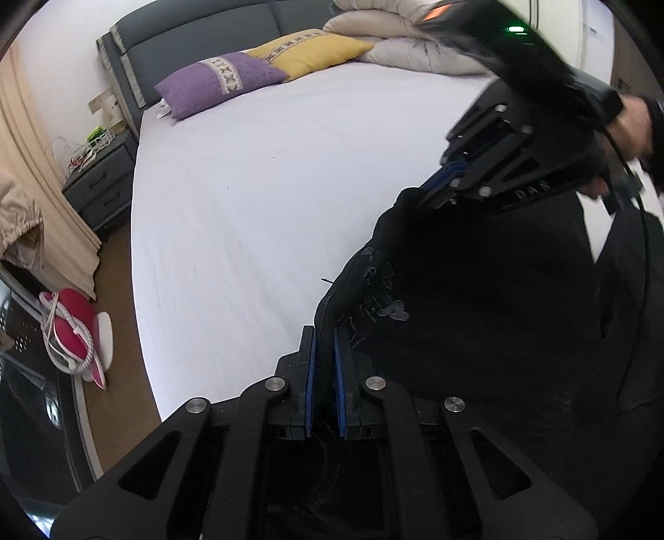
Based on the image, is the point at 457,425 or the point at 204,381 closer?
the point at 457,425

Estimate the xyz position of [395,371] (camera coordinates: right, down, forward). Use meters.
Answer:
(0.045, 0.067, 0.160)

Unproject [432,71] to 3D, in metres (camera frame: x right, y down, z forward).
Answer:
(0.401, -0.753, 0.716)

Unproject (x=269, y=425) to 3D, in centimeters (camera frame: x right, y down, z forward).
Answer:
(-1.6, 4.4, 6.3)

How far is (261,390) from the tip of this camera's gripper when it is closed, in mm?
61

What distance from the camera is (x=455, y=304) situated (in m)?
0.18

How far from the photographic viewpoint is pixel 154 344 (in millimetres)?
195

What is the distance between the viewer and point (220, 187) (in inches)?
12.79

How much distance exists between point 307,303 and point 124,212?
1596 millimetres

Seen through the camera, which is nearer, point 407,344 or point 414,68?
point 407,344

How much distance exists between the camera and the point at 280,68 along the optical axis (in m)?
0.77

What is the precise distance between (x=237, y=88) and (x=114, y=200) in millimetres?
984

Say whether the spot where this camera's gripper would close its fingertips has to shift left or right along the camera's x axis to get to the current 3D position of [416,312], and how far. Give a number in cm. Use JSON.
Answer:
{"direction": "right", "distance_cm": 6.4}

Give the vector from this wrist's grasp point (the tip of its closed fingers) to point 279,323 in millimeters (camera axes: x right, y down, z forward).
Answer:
(-37, 7, 68)

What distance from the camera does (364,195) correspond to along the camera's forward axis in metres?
0.28

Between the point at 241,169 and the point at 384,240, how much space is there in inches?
10.91

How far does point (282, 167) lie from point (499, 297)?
30.3 cm

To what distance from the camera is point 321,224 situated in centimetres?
25.9

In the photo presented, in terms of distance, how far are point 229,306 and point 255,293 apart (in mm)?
25

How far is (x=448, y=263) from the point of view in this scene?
0.613 ft

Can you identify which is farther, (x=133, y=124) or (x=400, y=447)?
(x=133, y=124)

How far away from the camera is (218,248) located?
255 mm

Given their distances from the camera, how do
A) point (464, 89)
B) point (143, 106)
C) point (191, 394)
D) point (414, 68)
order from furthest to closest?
point (143, 106) > point (414, 68) > point (464, 89) > point (191, 394)

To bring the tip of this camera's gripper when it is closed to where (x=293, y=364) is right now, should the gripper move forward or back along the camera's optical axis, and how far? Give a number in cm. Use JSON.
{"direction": "back", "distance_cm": 3.9}

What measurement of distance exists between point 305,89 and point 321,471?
0.80 m

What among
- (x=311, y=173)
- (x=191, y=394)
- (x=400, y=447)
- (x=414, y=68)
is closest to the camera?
(x=400, y=447)

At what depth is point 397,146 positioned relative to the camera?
34.6 cm
